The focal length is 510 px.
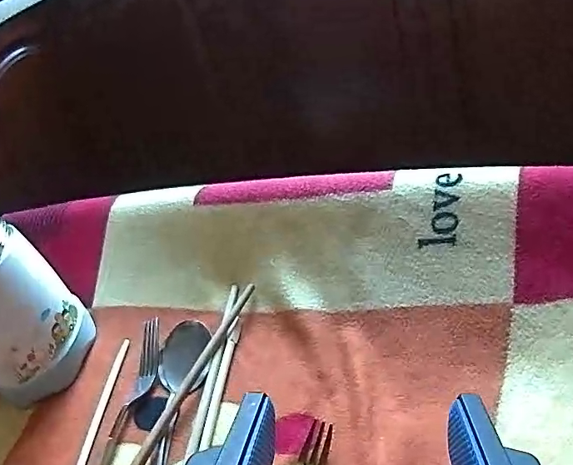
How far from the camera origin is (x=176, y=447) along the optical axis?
11.85 inches

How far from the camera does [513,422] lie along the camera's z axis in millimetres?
244

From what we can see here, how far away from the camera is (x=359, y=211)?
35.3cm

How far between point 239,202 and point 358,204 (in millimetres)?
96

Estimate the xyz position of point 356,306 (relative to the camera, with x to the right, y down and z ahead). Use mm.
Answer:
(46, 48, 332)

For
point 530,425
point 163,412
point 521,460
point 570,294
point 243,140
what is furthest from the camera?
point 243,140

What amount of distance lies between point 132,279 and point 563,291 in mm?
332

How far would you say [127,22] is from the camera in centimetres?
109.0

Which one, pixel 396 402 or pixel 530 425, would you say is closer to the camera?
pixel 530 425

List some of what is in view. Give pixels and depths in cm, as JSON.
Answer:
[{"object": "small wooden-handled fork", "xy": [307, 462], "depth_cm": 26.6}]

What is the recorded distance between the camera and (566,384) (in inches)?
9.76

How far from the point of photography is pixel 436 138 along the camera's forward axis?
3.435 ft

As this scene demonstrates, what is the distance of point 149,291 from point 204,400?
5.14 inches

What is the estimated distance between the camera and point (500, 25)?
833mm

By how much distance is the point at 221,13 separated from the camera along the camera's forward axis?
101.4 centimetres

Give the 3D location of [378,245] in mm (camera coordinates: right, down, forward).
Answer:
(61, 9, 340)

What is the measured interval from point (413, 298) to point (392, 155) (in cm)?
84.3

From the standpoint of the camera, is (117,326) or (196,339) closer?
(196,339)
